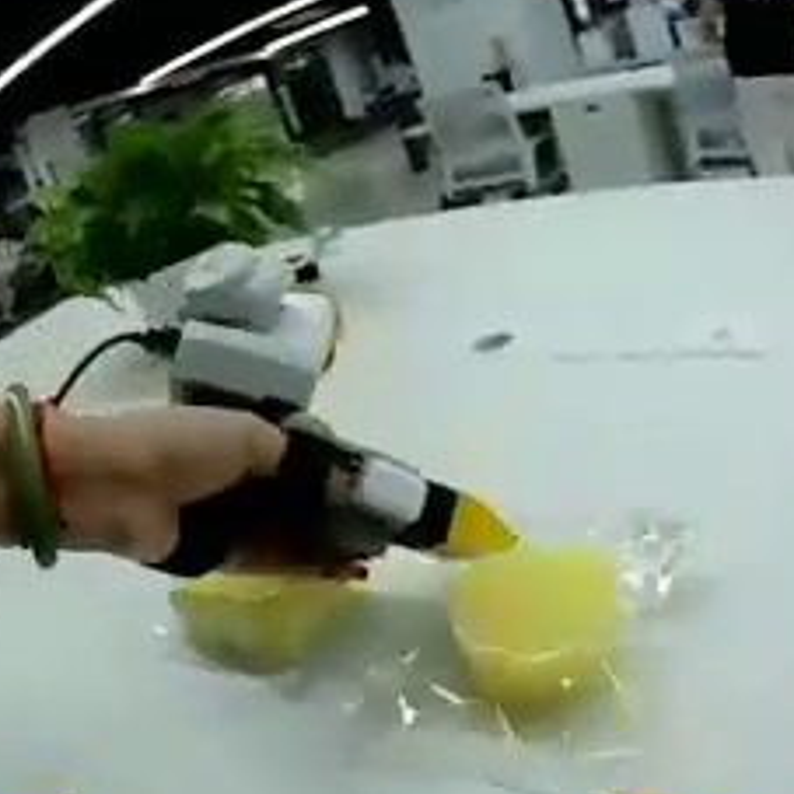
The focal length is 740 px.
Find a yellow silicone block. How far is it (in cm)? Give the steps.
Pixel: (533, 610)
Edges: (457, 638), (619, 611)
Apparent size = sqrt((619 - 457)^2 + (638 - 611)^2) = 164 px
Real size ≈ 7.1 cm
Distance = focal length * real size / apparent size = 740 * 7.1 / 164 = 32.0 cm
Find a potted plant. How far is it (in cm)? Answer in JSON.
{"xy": [190, 183], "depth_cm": 84.6}
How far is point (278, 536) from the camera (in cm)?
33.6
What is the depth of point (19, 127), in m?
4.738
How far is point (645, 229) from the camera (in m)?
0.833
